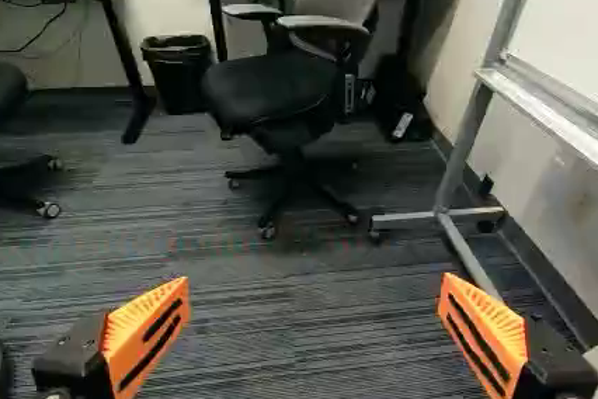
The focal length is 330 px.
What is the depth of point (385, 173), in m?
1.665
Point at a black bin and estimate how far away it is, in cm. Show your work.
Pixel: (177, 70)
Opposite edges: (175, 35), (179, 113)
Span in pixels = √((179 - 175)² + (113 - 35)²) = 78 px
Actual span ≈ 46.3 cm
Depth = focal length · actual span / span in pixels = 330 · 46.3 / 78 = 195.9 cm
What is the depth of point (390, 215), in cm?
127.5
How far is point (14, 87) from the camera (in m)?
1.198
